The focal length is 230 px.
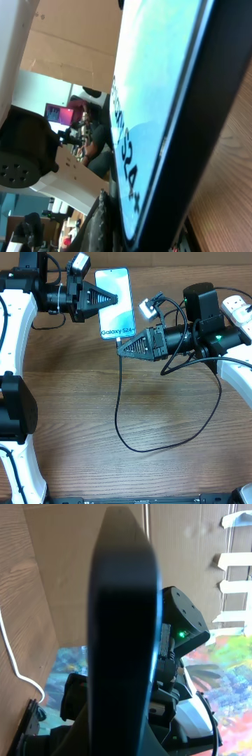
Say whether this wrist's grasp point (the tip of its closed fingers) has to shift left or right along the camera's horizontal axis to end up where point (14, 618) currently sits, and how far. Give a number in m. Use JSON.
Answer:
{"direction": "left", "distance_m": 0.310}

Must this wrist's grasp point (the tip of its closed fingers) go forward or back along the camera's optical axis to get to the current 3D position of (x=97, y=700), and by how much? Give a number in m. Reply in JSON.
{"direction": "back", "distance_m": 0.038}

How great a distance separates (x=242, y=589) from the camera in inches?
38.93

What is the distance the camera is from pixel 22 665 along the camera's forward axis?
643mm

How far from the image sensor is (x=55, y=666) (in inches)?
42.48

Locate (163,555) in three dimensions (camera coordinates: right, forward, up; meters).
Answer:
(0.140, 0.894, 0.286)

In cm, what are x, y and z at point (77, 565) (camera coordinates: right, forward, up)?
(-19.1, 87.3, 25.2)

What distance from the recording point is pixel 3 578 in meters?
0.58

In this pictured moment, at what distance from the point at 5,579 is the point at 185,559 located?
65.6 centimetres

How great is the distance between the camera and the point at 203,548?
897 millimetres

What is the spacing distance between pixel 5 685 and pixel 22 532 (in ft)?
1.69

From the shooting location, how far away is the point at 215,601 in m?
1.00

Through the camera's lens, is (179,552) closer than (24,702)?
No

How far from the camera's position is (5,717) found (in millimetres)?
528

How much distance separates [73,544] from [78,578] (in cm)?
13.1

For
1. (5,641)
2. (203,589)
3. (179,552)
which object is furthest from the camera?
(203,589)

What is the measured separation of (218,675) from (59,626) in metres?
0.82

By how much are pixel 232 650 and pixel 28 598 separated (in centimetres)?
93.6

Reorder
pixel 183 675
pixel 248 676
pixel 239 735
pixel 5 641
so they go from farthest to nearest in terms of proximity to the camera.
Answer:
pixel 239 735 > pixel 248 676 > pixel 5 641 > pixel 183 675

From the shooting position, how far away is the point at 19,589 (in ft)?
2.21

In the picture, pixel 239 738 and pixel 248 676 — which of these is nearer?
pixel 248 676

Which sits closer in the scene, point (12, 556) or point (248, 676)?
point (12, 556)

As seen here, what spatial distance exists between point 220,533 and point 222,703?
2.848ft

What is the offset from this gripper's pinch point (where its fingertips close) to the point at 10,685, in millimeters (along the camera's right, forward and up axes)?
(-292, 470, -112)

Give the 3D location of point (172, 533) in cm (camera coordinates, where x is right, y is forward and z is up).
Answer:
(16.9, 86.2, 35.6)

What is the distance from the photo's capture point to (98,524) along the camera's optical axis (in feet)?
2.68

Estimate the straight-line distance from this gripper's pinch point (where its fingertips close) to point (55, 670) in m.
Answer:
1.06
